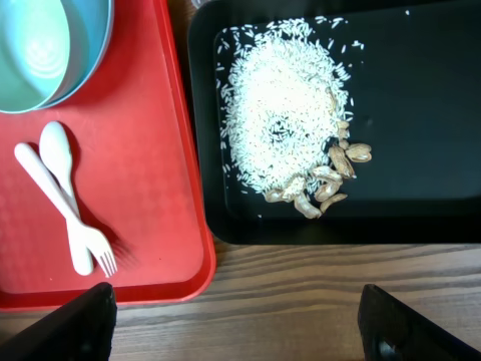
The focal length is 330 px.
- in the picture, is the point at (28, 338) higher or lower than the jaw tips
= lower
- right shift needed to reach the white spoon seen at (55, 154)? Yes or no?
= no
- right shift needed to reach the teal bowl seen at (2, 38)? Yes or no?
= no
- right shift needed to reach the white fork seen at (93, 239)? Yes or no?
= no
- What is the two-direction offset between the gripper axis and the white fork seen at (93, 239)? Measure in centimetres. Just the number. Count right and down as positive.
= [-14.4, 11.7]
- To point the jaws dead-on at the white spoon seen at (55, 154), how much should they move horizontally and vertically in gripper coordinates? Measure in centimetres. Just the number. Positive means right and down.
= [-17.6, 3.6]
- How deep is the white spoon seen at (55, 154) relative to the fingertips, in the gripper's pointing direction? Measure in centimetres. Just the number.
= 22.0
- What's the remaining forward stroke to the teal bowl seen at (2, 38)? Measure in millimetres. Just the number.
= 250
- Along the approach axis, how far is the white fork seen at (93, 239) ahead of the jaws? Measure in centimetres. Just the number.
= 19.8
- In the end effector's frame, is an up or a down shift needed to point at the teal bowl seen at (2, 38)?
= up
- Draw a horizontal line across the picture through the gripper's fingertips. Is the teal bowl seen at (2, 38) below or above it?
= above
